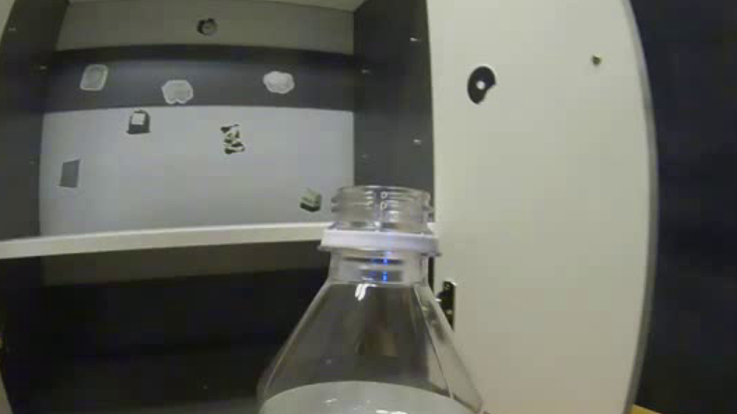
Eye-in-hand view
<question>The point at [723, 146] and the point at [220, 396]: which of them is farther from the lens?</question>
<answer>the point at [723, 146]</answer>
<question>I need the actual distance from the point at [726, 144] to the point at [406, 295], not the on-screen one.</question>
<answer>129.3 cm</answer>
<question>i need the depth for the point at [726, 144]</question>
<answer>93.2 cm</answer>
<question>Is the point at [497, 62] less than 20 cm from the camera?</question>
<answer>no</answer>
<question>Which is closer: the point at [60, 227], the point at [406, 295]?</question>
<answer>the point at [406, 295]</answer>
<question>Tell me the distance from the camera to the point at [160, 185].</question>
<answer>59.9 cm</answer>
